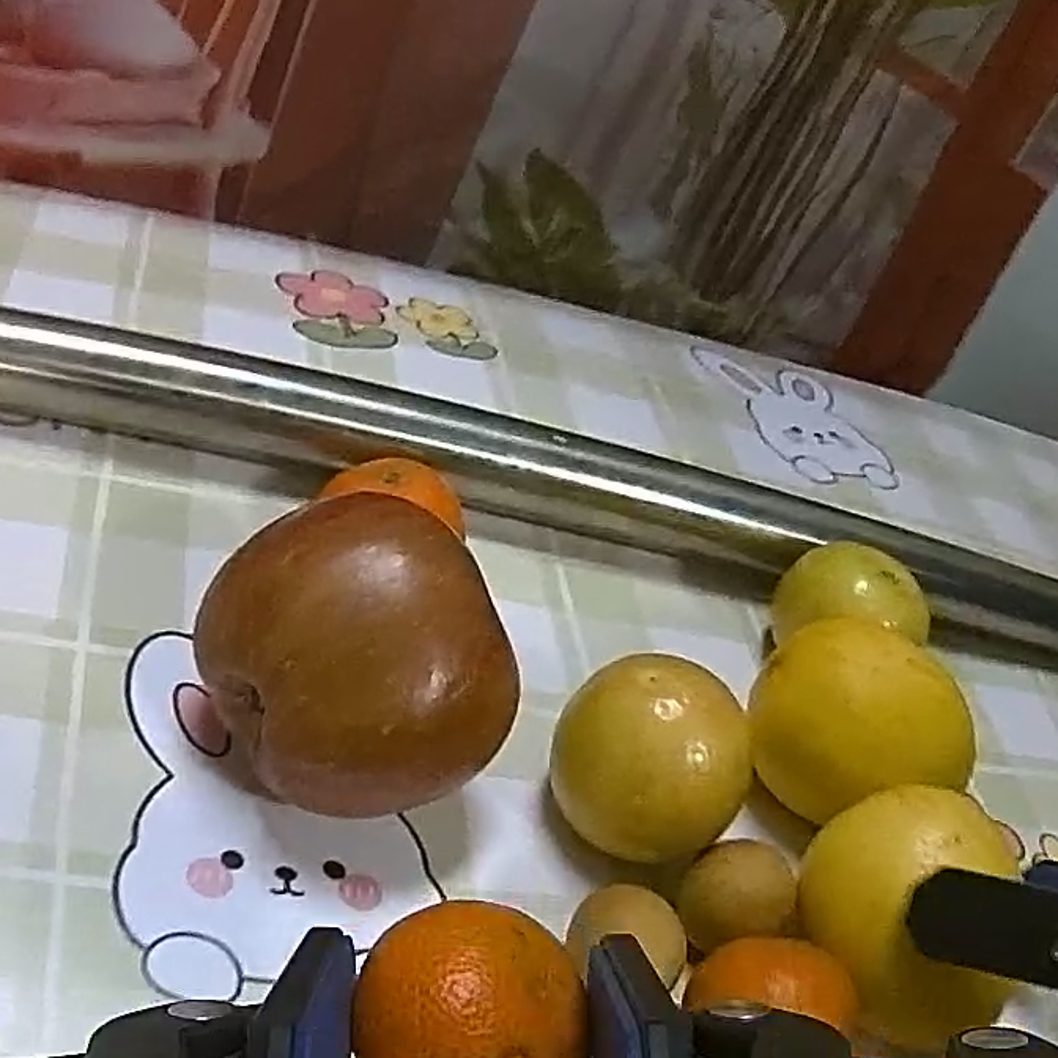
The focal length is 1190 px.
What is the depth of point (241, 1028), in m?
0.113
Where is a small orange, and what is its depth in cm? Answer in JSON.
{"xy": [473, 1025], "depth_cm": 14.1}
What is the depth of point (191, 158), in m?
0.576
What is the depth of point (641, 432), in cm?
41.8
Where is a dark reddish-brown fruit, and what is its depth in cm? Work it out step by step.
Position in the image: (359, 669)
Edges: (285, 514), (428, 800)
Size in the image = √((428 - 285)² + (800 - 514)²) = 320 px
Real size ≈ 6.4 cm
Distance = focal length × real size / size in the image = 1190 × 6.4 / 320 = 23.8 cm
